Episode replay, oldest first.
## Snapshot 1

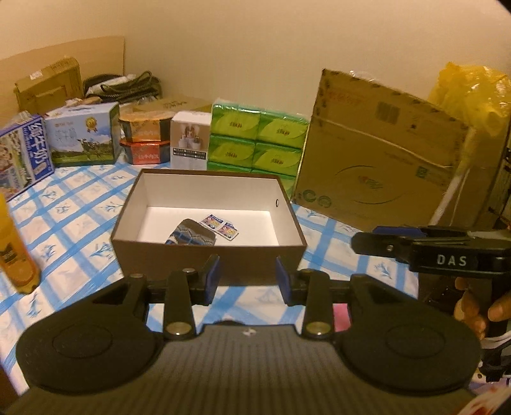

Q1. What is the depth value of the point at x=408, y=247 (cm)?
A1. 13.8 cm

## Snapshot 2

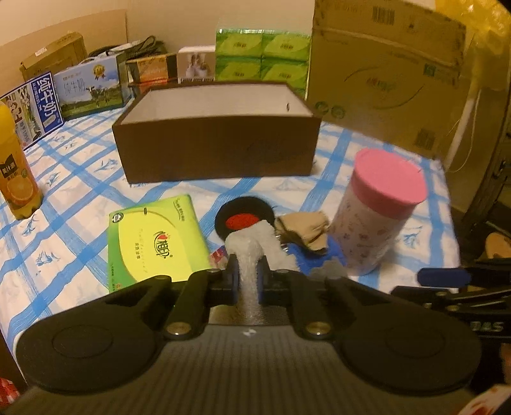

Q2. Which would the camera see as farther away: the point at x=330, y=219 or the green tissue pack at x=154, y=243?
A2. the point at x=330, y=219

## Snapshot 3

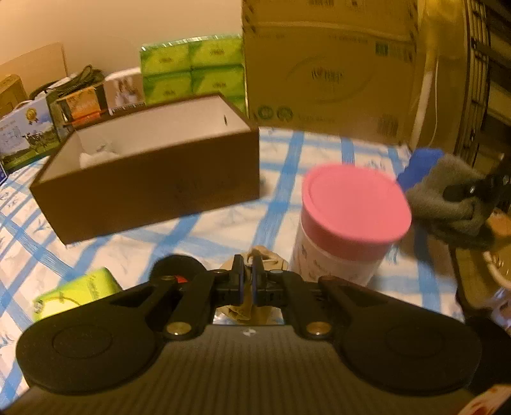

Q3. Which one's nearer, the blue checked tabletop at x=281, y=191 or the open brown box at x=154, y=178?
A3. the open brown box

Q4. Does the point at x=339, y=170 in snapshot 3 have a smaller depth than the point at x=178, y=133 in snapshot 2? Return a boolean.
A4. true

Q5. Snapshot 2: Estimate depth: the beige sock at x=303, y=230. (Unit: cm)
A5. 25.5 cm

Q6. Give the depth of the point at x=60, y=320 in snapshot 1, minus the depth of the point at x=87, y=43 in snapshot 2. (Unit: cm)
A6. -103.9 cm

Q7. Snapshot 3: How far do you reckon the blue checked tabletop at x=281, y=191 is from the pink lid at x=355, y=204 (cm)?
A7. 23.0 cm

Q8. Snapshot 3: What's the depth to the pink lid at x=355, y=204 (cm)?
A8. 16.2 cm

